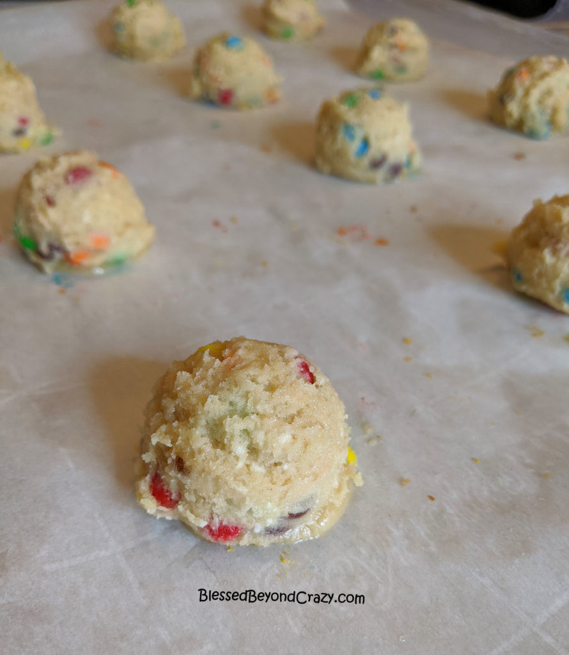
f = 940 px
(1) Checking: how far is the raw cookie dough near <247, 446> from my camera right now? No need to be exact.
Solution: About 17 centimeters.
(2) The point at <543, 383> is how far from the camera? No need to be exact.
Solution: The point at <543, 383> sits about 21 centimeters away.
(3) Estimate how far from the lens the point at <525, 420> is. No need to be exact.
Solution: 20 centimeters.
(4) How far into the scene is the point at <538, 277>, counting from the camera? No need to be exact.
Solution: Looks like 23 centimeters.
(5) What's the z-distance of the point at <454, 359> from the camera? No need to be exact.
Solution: About 21 centimeters.
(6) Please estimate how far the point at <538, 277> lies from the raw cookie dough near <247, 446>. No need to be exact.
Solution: ~9 centimeters
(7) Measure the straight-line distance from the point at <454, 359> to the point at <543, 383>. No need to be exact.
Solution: They're about 2 centimeters apart.
